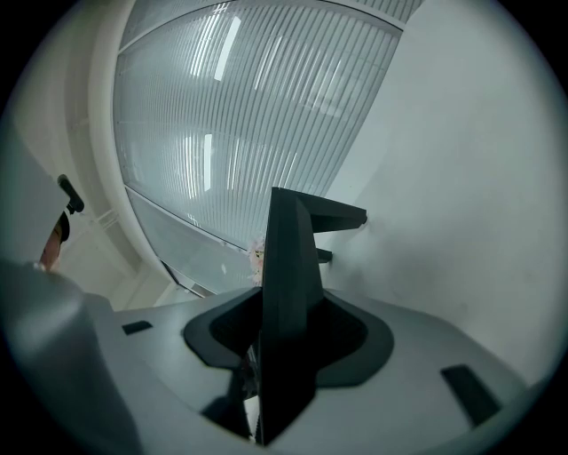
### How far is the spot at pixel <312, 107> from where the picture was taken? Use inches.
Estimated at 12.2 in.

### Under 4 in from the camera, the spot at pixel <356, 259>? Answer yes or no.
No.

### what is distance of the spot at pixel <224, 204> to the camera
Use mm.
Around 586 mm.

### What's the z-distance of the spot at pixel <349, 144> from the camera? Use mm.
349 mm, roughly.

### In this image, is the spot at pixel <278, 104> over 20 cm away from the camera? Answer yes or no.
Yes.

